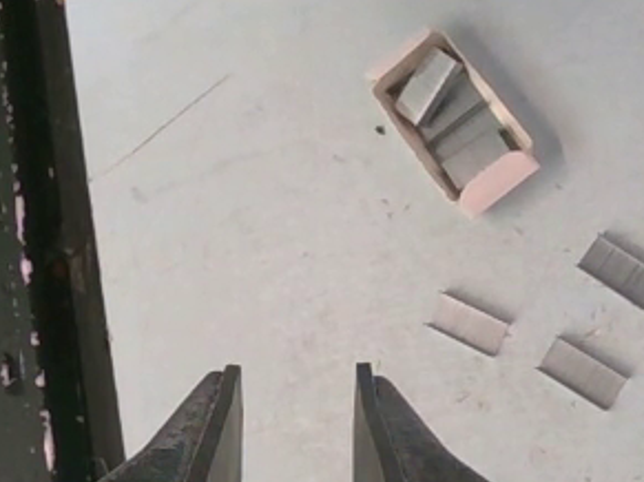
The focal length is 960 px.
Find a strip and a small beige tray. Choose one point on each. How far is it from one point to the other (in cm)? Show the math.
Strip: at (574, 368), depth ≈ 31.4 cm
Small beige tray: at (514, 164), depth ≈ 31.6 cm
Difference across the image ≈ 7.0 cm
Depth difference = 31.6 - 31.4 = 0.2 cm
Straight-line distance = √(difference across the image² + depth difference²) = √(7.0² + 0.2²) = 7.0 cm
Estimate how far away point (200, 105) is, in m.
0.386
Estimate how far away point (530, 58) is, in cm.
33.1
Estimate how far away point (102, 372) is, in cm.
39.8
